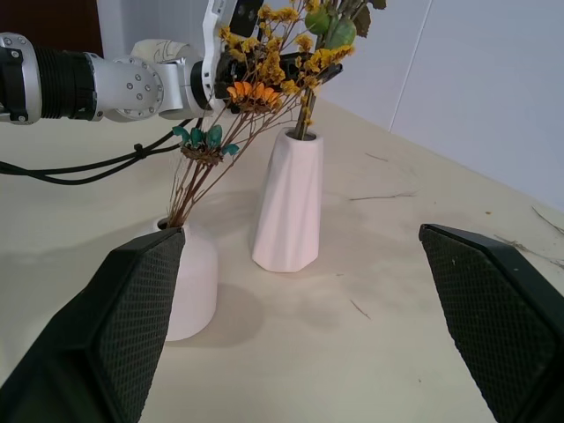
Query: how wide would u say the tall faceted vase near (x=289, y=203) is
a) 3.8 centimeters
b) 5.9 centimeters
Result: b
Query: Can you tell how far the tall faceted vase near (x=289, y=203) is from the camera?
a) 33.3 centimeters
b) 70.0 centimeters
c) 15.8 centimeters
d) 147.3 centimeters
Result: a
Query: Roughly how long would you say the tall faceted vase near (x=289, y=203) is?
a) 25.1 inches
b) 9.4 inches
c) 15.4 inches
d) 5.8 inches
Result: d
